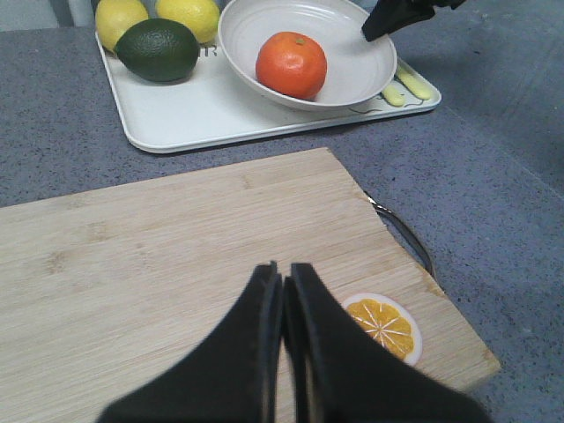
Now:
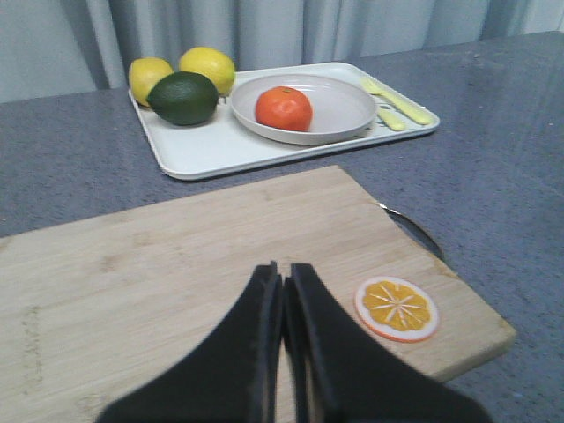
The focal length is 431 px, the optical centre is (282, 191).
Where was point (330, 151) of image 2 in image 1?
[318, 126]
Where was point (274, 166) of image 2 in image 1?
[256, 141]
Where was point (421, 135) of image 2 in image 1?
[420, 112]
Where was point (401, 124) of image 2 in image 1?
[400, 98]
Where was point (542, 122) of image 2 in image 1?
[547, 104]
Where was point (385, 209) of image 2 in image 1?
[374, 204]
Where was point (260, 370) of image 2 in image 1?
on the gripper
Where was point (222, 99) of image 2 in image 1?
[204, 50]
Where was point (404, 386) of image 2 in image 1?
on the gripper
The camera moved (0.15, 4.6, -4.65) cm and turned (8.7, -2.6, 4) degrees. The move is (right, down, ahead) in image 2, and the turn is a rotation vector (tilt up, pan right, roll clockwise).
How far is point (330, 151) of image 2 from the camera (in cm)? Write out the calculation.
Same point in image 1: (318, 126)
Lens distortion: small
Corrected for the turn = (318, 126) rotated by (-8.7, 2.6, -4) degrees = (335, 189)
Shift in y = 189 − 151 = 38 px
Pixels from centre = 189 − 191 = -2 px
Depth = (focal length × move down − pixels from centre × move ahead) / shift = (431 × 4.6 − (-2) × (-4.65)) / 38 = (1982.6 − 9.3) / 38 = 1973.3 / 38 = 51.9 cm
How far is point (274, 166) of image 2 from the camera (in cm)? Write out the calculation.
Same point in image 1: (256, 141)
Lens distortion: small
Corrected for the turn = (256, 141) rotated by (-8.7, 2.6, -4) degrees = (275, 208)
Shift in y = 208 − 166 = 42 px
Pixels from centre = 208 − 191 = 17 px
Depth = (focal length × move down − pixels from centre × move ahead) / shift = (431 × 4.6 − 17 × (-4.65)) / 42 = (1982.6 − (-79.05)) / 42 = 2061.65 / 42 = 49.1 cm
